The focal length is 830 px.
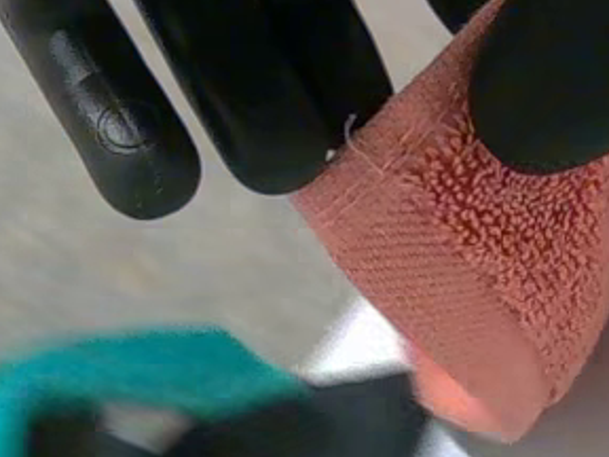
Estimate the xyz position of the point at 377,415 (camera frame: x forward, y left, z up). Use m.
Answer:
(0.401, -0.036, -0.090)

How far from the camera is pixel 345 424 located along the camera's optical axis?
0.400 metres

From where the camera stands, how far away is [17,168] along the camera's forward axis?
58.7 centimetres

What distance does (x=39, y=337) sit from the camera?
1.984 ft

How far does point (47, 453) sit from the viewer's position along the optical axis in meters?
0.304

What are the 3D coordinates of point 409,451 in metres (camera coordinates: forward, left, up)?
(0.390, -0.049, -0.105)

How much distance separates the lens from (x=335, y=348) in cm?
62.2

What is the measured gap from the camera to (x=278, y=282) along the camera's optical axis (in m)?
0.629

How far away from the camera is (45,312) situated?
23.75 inches

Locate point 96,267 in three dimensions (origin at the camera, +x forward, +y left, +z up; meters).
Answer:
(0.605, 0.147, -0.027)

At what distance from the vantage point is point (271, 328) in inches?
24.93

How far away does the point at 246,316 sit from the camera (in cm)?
62.9
